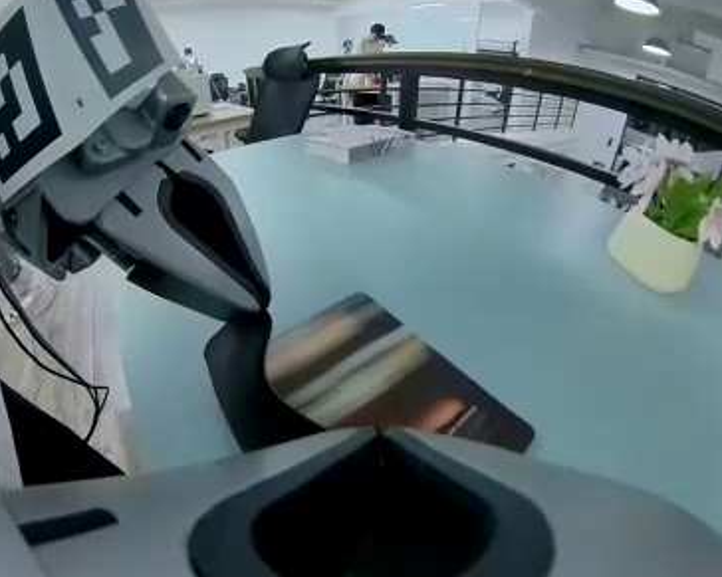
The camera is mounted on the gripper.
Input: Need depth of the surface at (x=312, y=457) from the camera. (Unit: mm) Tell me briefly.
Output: 84 mm or so.
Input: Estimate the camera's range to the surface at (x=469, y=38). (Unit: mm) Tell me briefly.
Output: I'd say 4039 mm.
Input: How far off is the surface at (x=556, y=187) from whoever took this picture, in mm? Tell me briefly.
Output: It's about 541 mm away.
